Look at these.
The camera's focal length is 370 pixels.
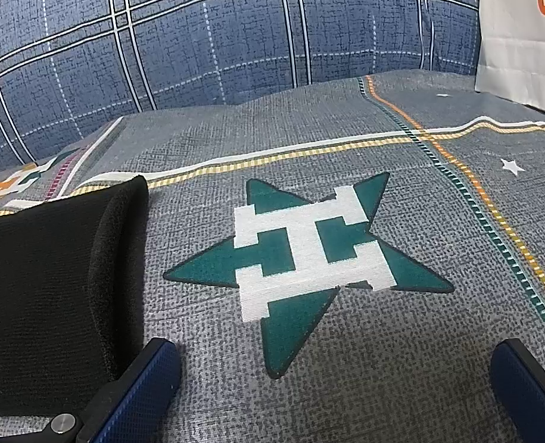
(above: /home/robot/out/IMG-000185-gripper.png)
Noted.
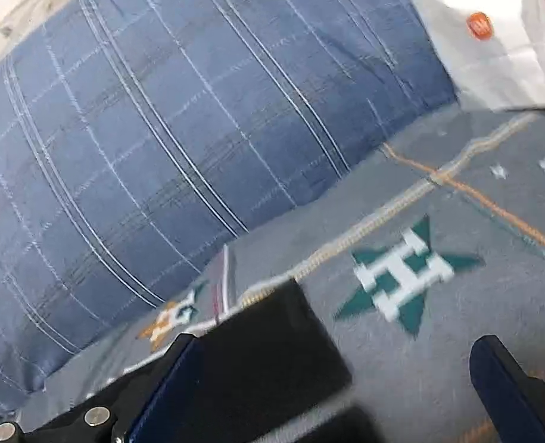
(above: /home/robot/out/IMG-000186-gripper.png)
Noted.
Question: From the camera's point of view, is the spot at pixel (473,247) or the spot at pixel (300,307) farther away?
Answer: spot at pixel (300,307)

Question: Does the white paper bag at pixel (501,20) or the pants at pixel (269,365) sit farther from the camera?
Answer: white paper bag

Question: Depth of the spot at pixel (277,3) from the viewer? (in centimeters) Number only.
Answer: 43.6

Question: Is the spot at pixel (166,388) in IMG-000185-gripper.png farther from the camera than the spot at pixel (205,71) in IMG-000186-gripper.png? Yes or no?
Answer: no

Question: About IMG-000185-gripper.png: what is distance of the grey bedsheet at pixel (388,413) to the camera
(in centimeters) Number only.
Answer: 9.3

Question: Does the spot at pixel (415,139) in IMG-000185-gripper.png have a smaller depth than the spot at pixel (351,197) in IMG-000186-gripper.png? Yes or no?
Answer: yes

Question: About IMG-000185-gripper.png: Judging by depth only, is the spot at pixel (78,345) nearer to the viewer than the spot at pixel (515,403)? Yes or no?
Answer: no

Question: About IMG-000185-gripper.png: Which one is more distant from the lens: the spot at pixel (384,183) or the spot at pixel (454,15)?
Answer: spot at pixel (454,15)

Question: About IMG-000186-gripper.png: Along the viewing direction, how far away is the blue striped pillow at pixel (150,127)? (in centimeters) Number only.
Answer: 44.2

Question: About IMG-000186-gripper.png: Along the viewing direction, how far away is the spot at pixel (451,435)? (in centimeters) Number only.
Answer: 14.5

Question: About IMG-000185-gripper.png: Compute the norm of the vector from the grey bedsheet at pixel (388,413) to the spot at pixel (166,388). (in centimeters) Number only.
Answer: 6.6

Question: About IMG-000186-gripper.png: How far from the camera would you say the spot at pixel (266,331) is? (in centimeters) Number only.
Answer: 27.6

